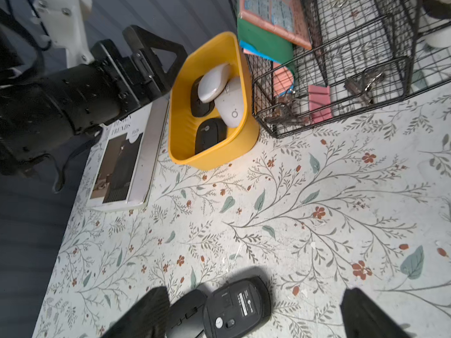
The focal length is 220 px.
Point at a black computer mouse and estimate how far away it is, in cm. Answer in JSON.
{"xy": [185, 325], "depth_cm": 29.9}
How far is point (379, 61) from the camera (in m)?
0.318
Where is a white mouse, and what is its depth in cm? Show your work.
Location: (213, 80)
Endpoints: (198, 97), (230, 65)
Span in pixels = sqrt((230 - 198)^2 + (97 - 65)^2) = 45 px
Actual span ≈ 8.4 cm
Depth = focal length * actual span / span in pixels = 220 * 8.4 / 45 = 41.1 cm
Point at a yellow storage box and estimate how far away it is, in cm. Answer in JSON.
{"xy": [220, 51], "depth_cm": 43.9}
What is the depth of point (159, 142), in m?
0.509
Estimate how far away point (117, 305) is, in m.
0.413
